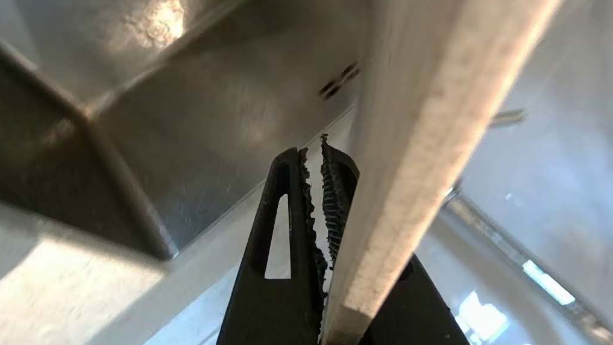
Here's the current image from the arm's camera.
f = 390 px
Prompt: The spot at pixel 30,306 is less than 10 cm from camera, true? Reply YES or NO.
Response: NO

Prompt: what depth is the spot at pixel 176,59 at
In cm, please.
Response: approx. 43.5 cm

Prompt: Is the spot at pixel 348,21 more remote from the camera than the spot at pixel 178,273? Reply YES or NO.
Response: YES

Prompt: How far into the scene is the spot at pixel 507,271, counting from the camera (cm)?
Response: approx. 41.0 cm

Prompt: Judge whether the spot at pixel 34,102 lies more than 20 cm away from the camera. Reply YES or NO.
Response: YES

